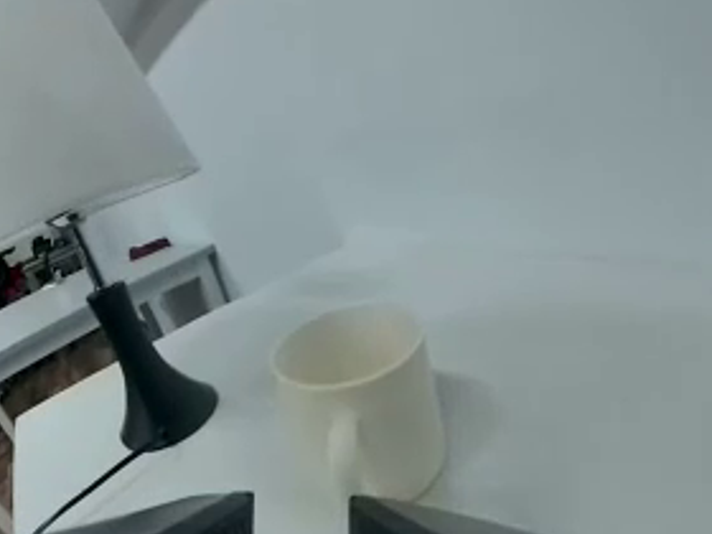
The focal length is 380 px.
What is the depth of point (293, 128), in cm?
64.1
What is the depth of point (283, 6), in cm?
52.0
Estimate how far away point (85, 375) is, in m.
2.37
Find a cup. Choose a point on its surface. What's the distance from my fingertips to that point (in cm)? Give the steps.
Where the fingertips would meet: pixel (281, 492), depth ≈ 10.7 cm
Cup: pixel (362, 405), depth ≈ 16.5 cm
Ahead = object depth - fingertip depth = 16.5 - 10.7 = 5.8 cm
Right of the fingertips ≈ 3.2 cm
Down from the fingertips ≈ -1.2 cm
Distance = √(ahead² + right² + down²) = √(5.8² + 3.2² + (-1.2)²) = 6.7 cm
